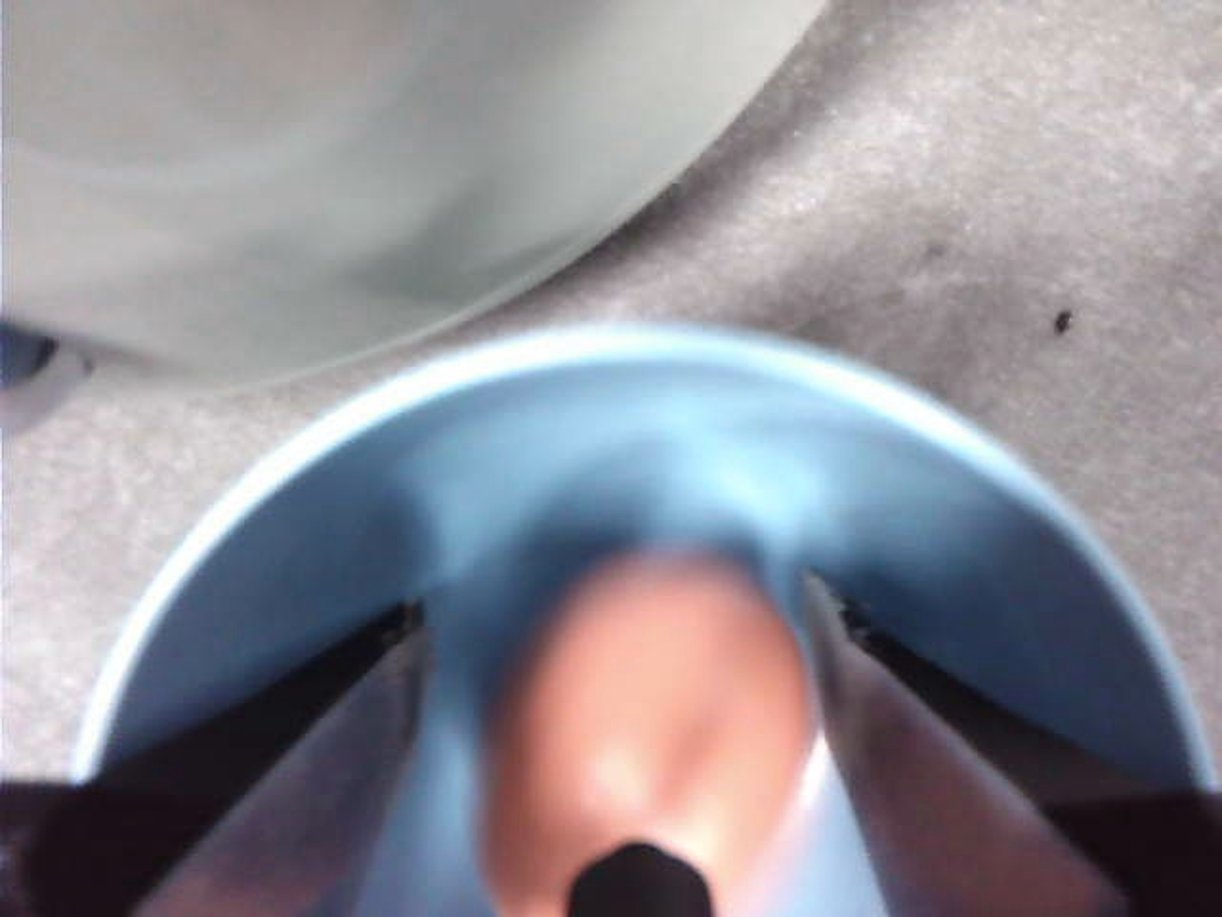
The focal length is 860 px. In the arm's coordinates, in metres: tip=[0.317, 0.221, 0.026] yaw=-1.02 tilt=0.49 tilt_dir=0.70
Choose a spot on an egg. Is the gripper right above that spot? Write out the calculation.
Egg: pixel (640, 734)
Spot straight below the gripper: (625, 622)
Offset right in the image ~ 0.004 m
Offset up in the image ~ -0.012 m
Image right, in the arm's axes = (cos(yaw), sin(yaw)) = (cos(-1.02), sin(-1.02)) = (0.523, -0.852)
Image up, in the arm's axes = (-sin(yaw), cos(yaw)) = (0.852, 0.523)
Move = offset right * image right + offset up * image up = 0.004 * (0.523, -0.852) + (-0.012) * (0.852, 0.523) = (-0.008, -0.010) m
New position = tip + move = (0.317, 0.221) + (-0.008, -0.010) = (0.309, 0.211) m
Length of the move = sqrt((-0.008)**2 + (-0.010)**2) = 0.013 m
Lined up (within 0.02 m)? 0.013 < 0.02, so yes
